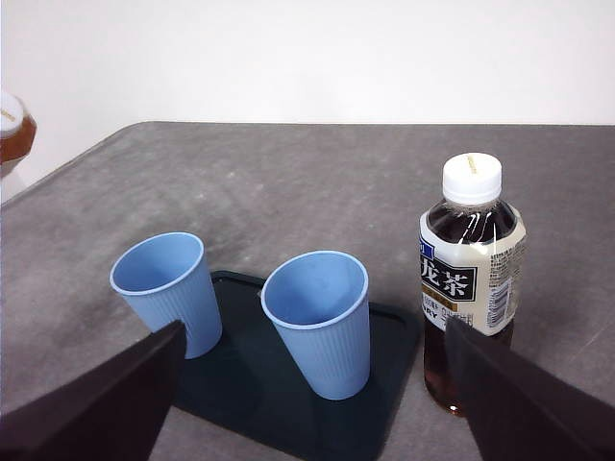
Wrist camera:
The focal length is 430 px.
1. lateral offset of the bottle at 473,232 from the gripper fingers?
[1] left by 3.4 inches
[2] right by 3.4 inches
2
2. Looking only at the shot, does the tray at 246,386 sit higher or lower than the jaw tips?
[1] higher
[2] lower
2
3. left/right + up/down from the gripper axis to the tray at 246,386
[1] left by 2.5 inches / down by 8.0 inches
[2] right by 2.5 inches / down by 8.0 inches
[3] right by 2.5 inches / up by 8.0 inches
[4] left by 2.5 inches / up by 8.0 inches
1
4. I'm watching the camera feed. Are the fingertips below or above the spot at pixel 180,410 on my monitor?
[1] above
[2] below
1
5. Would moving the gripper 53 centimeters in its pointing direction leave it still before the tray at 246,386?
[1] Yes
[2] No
2
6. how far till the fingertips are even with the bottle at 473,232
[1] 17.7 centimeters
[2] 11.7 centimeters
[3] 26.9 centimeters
2
